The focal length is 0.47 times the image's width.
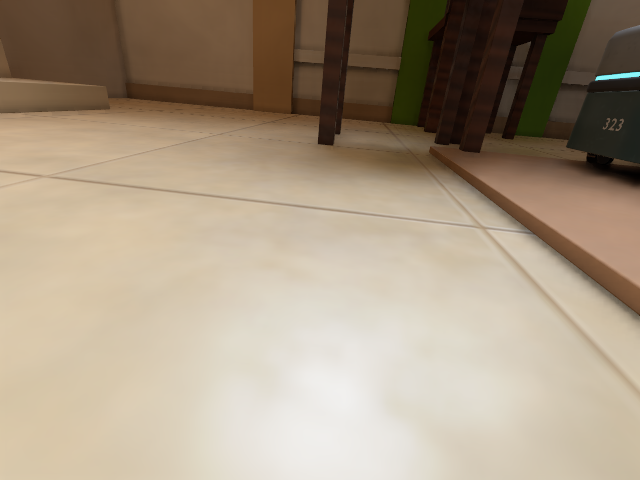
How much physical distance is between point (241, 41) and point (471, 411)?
213.3 cm

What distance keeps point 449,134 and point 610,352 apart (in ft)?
3.18

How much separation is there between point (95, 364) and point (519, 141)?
5.554ft

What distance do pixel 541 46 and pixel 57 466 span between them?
5.956 feet

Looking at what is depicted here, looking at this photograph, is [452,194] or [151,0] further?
[151,0]

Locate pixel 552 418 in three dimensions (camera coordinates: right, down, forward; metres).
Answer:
(0.096, 0.073, 0.128)

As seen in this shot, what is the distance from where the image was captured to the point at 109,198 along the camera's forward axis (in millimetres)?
319

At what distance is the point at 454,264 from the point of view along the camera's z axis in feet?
0.81

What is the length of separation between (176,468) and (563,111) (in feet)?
7.59

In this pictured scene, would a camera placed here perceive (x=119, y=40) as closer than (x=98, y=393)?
No

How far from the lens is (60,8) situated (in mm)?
1492

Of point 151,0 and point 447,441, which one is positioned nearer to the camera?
point 447,441

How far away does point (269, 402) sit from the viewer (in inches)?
4.90

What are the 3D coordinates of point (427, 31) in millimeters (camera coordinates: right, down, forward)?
(564, -1094, 1637)

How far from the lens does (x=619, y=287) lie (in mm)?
216

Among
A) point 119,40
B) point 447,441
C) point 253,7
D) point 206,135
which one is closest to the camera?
point 447,441

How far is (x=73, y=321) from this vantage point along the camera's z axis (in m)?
0.16

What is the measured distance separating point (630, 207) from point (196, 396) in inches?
20.48

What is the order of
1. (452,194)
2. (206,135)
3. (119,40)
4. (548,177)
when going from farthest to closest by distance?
(119,40), (206,135), (548,177), (452,194)

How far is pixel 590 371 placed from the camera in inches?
6.06

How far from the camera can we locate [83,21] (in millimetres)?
1619

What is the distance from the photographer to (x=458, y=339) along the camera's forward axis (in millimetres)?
167

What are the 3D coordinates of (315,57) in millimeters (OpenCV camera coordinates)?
(-25, -1026, 1755)
